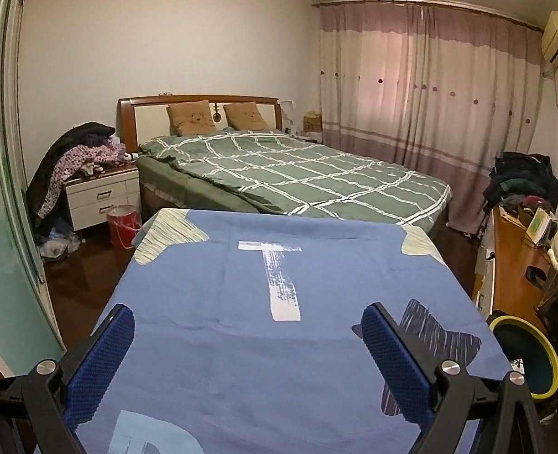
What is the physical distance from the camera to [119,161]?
1.834 metres

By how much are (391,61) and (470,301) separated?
3.271 meters

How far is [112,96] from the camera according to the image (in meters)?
1.858

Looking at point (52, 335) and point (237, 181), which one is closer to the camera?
point (52, 335)

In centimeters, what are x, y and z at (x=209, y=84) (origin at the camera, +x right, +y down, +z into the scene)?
(-66.0, -143.5, 250.5)

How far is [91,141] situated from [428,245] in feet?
6.789

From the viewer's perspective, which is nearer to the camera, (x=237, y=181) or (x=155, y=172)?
(x=237, y=181)

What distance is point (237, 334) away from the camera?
0.333m

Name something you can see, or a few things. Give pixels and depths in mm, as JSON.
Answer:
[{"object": "bare blue cloth", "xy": [247, 295], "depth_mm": 405}]

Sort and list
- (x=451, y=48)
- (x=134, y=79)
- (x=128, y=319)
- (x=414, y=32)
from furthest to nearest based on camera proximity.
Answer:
(x=414, y=32) > (x=451, y=48) > (x=134, y=79) > (x=128, y=319)

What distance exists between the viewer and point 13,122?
1111 millimetres

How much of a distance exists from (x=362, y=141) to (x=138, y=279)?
3.361 m

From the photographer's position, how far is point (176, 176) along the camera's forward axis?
5.532 feet

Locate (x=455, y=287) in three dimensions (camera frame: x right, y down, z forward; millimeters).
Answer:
(351, 114, 467)

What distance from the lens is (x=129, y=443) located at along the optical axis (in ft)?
0.571

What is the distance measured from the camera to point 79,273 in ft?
4.756

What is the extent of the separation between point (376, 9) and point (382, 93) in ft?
3.804

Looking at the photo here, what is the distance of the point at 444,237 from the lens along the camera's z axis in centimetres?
259.8
